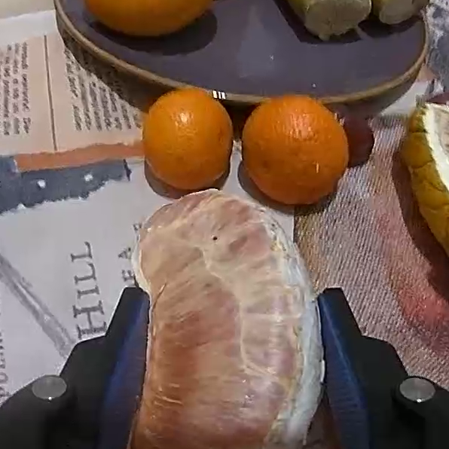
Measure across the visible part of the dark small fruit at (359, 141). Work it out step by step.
True size ≈ 1.8 cm
Edge pixels: (355, 116), (363, 163)
Size in pixels = √((363 - 355)² + (163 - 116)²) = 48 px
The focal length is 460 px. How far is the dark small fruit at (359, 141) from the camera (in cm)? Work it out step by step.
Distance = focal length × true size / size in pixels = 460 × 1.8 / 48 = 17.2 cm
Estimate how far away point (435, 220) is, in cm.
14.3
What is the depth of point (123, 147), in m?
0.168
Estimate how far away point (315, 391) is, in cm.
9.8
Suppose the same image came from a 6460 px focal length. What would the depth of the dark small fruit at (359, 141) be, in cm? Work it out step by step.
Distance = focal length × true size / size in pixels = 6460 × 1.8 / 48 = 242.2 cm
